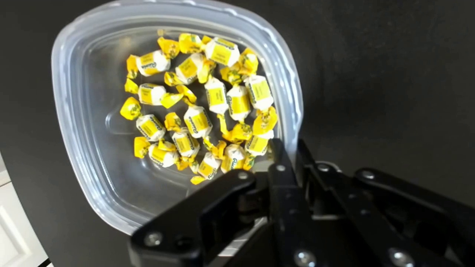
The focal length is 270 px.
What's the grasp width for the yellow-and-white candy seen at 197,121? Roughly 17 mm.
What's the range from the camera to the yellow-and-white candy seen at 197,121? The depth is 202 mm.
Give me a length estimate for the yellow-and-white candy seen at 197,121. Roughly 25 mm.
